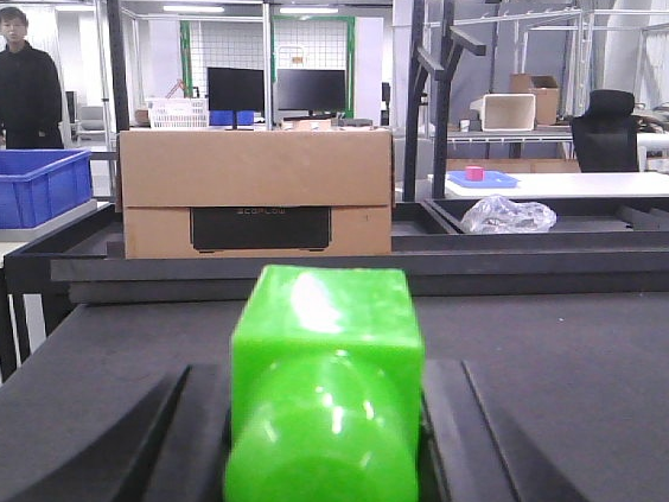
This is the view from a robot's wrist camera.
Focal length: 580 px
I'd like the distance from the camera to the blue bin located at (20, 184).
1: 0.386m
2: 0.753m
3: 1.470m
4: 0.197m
3
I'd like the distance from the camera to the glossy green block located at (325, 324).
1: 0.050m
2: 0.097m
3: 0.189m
2
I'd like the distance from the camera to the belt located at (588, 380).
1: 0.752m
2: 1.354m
1
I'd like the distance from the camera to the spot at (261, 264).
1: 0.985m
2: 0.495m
1
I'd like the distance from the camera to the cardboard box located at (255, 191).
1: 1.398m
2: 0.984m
2
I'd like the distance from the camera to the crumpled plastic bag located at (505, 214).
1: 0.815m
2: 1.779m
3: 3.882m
2
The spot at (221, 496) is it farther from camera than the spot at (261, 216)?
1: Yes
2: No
2
